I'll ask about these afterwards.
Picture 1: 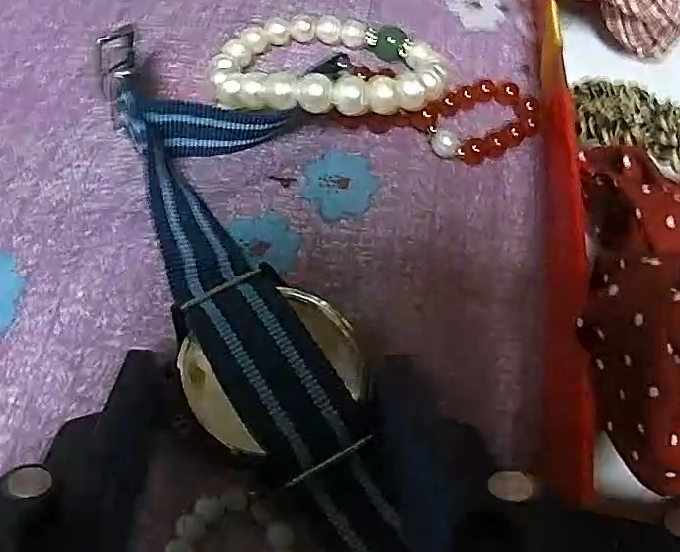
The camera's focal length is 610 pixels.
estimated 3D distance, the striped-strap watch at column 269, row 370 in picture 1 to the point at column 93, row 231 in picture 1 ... 6 cm
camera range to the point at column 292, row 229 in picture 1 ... 15 cm
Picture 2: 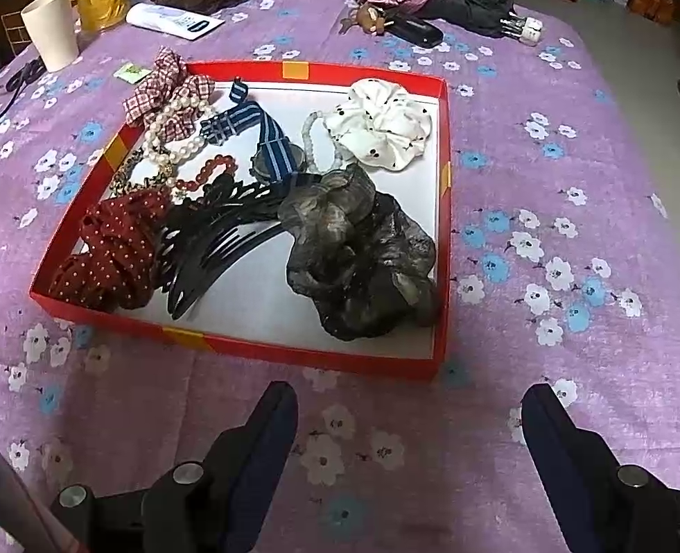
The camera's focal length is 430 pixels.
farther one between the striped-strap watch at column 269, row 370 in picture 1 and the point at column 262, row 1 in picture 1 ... the point at column 262, row 1 in picture 1
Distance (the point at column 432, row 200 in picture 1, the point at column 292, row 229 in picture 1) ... 4 cm
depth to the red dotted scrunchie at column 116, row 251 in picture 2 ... 24 cm
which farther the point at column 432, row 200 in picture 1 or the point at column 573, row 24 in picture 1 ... the point at column 573, row 24 in picture 1
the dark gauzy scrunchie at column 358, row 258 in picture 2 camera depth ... 22 cm
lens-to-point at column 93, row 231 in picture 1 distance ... 14 cm
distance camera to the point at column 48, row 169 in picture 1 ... 15 cm
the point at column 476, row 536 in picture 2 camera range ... 18 cm
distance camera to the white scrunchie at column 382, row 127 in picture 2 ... 30 cm
